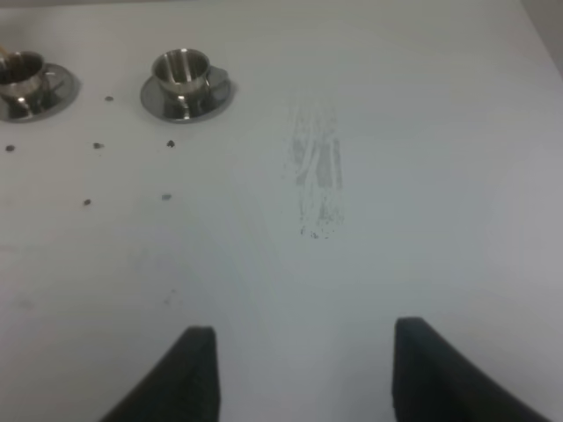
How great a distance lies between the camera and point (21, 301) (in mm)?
404

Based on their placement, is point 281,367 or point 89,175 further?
point 89,175

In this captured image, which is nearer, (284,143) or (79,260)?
(79,260)

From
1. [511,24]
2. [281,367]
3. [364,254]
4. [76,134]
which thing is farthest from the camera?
[511,24]

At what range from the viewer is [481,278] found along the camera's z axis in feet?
1.31

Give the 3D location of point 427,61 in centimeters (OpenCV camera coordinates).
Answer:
(15.8, -16.3, 56.9)

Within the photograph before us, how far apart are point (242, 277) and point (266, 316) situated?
0.04m

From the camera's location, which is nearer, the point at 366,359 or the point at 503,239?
the point at 366,359

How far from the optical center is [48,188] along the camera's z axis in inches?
18.76

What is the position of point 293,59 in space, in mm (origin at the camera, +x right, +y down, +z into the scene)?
(15, -171, 586)

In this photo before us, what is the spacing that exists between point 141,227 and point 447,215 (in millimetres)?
254

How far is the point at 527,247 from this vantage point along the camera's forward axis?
1.368ft

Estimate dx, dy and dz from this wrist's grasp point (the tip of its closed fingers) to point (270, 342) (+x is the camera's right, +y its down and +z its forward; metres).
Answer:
(-0.011, 0.060, 0.255)

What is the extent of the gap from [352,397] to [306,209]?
162 mm

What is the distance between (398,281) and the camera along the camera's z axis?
401mm

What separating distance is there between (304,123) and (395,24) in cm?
19.6

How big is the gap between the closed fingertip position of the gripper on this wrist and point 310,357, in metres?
0.26

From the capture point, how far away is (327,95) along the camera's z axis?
0.54 m

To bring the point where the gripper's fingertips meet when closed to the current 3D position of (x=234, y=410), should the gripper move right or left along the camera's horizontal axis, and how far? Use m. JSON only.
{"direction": "left", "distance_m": 0.034}

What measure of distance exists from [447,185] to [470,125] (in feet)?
0.27

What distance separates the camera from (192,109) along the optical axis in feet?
1.73

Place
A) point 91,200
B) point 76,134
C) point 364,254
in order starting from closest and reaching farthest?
point 364,254 → point 91,200 → point 76,134

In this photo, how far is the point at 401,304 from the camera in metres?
0.39

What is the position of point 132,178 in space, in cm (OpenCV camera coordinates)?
(-13.3, -3.3, 48.1)

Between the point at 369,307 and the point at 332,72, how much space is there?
0.926 feet

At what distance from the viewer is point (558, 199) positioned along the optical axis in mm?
445

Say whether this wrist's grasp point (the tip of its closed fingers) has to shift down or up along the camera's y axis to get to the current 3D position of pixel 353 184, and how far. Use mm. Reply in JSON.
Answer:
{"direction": "up", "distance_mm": 57}
